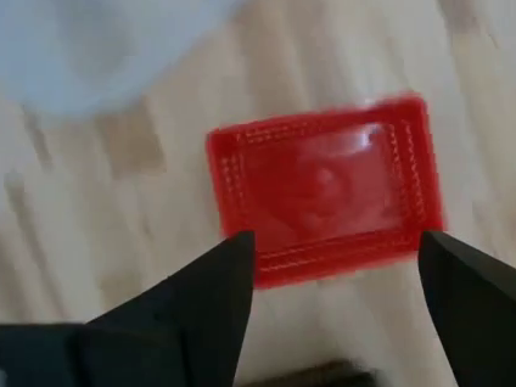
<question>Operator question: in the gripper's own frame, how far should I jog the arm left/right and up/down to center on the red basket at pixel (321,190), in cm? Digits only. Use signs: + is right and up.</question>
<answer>[1.2, -7.3]</answer>
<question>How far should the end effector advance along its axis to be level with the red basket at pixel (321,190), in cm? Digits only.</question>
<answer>22.1</answer>
